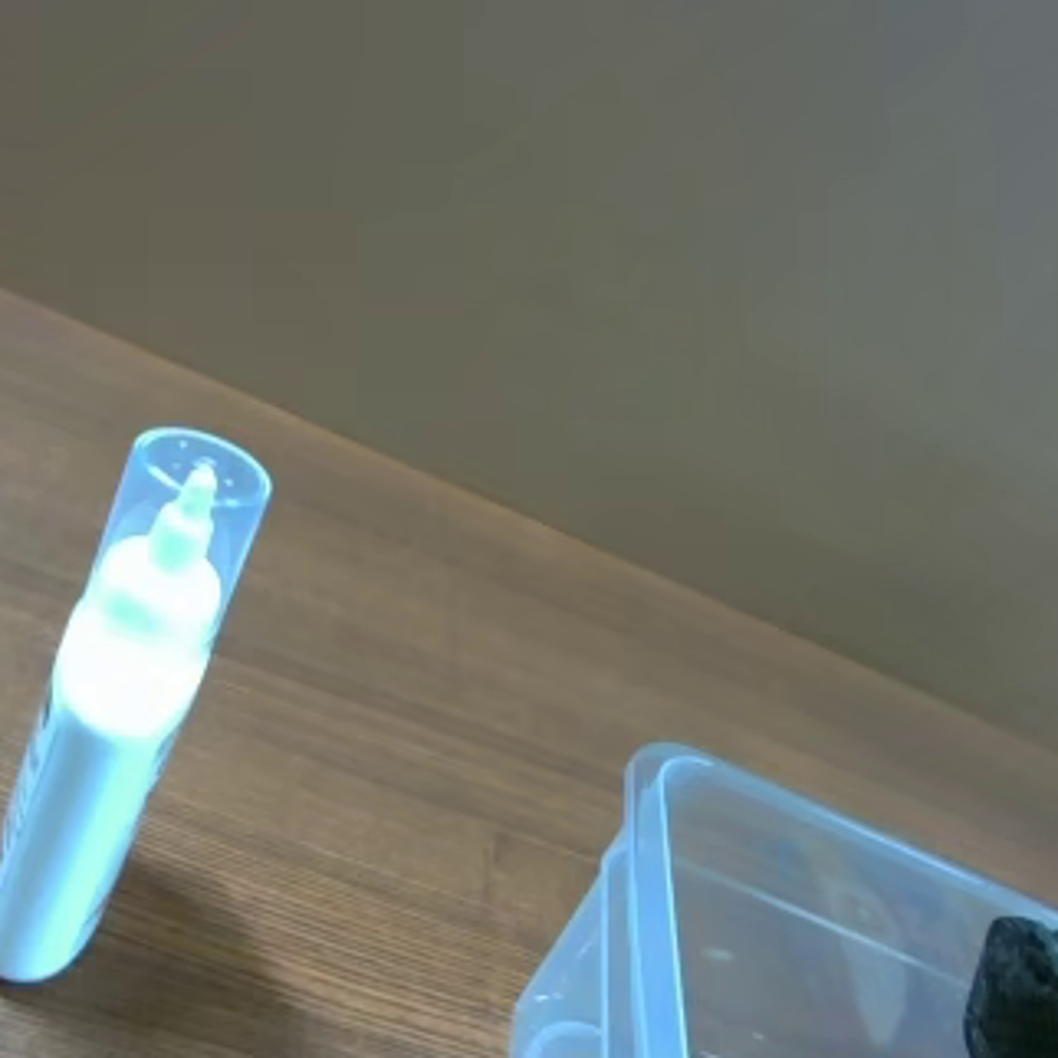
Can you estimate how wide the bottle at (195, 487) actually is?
26 mm, roughly.

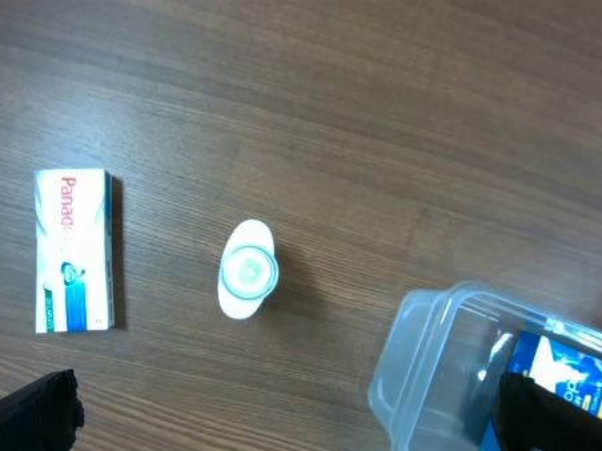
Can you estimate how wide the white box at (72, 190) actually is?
50 mm, roughly.

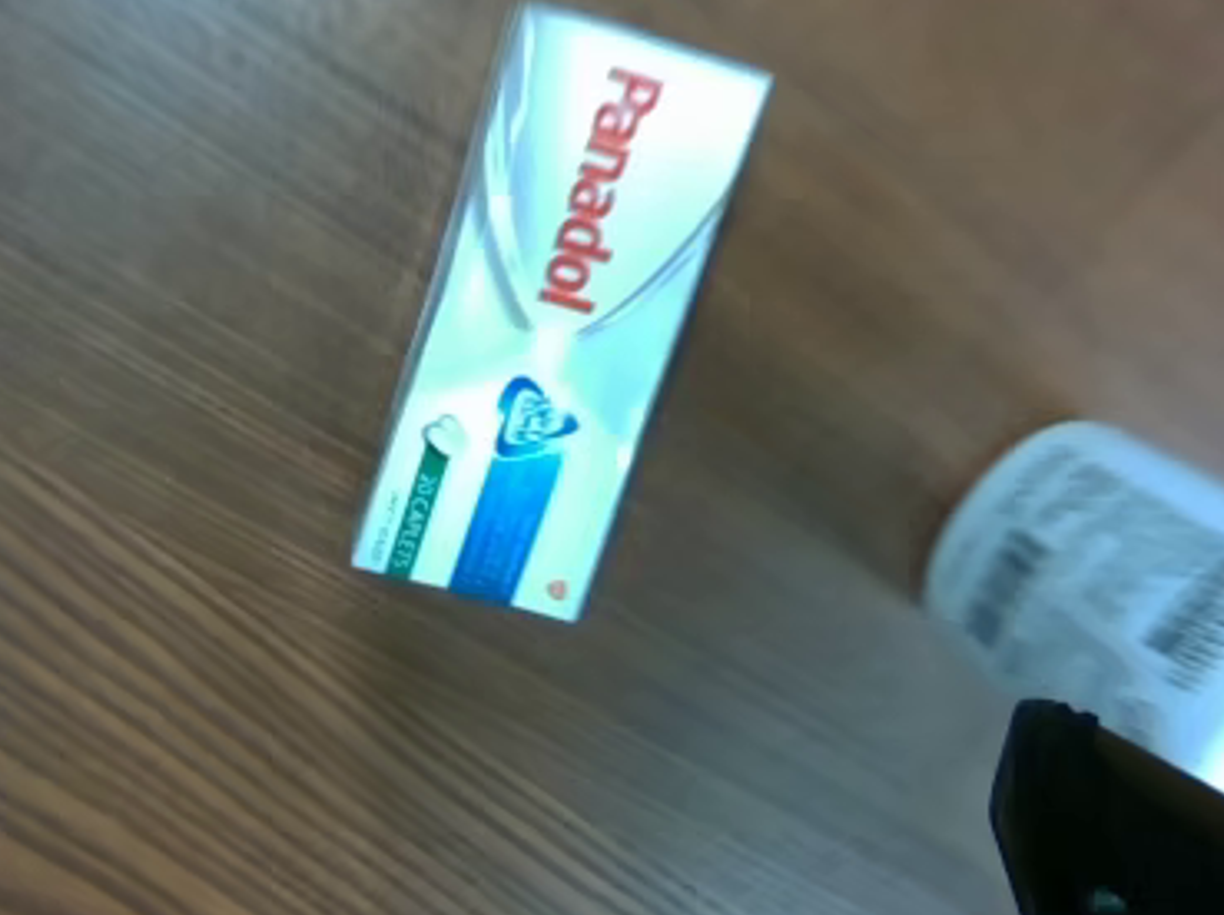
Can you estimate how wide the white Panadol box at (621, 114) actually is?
49 mm, roughly.

